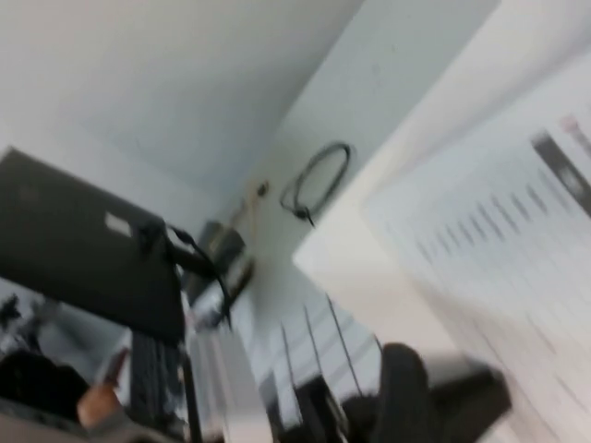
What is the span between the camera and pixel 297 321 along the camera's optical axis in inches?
28.74

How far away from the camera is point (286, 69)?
142.8 cm

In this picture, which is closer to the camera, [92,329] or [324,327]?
[324,327]

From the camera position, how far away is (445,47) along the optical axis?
0.743 m

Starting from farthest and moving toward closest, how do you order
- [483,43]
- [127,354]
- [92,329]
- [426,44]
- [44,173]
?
[92,329] → [127,354] → [44,173] → [426,44] → [483,43]

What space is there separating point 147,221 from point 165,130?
480 mm

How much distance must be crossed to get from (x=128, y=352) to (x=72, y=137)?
595 millimetres

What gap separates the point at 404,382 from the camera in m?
0.097

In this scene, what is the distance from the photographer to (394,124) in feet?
2.508

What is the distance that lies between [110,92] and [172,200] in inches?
14.25

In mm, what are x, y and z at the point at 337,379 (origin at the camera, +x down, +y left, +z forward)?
(154, -46, 590)

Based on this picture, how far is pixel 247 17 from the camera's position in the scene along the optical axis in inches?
52.73

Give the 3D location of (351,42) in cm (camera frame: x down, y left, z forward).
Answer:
(-36.5, -11.0, 107.6)

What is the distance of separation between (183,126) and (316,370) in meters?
1.039

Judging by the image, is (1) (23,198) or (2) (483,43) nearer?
(2) (483,43)

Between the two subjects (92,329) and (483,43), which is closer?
(483,43)

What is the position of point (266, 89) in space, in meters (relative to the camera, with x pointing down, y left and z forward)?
(-0.377, 0.071, 1.460)

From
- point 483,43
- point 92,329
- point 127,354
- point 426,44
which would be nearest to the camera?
point 483,43

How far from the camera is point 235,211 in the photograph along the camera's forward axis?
3.987ft

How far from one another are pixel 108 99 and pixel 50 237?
718 millimetres

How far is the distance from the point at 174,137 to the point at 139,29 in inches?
11.58

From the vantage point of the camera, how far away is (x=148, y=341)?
1279 millimetres

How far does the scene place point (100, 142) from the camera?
1534 mm
